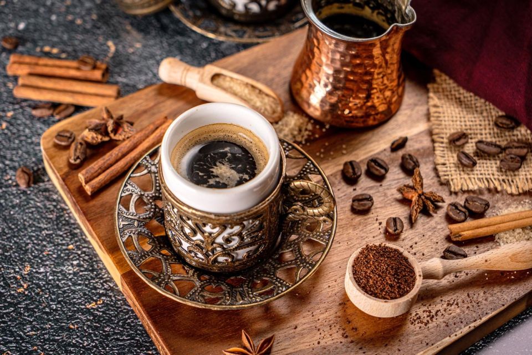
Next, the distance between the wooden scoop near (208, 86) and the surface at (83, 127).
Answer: 8.0 centimeters
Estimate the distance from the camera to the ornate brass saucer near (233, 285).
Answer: 45.1 centimeters
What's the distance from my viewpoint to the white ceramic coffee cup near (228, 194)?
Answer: 41.0 centimeters
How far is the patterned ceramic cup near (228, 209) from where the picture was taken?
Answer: 41.7 centimeters
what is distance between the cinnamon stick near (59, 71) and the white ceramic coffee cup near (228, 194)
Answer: 24.1 centimeters
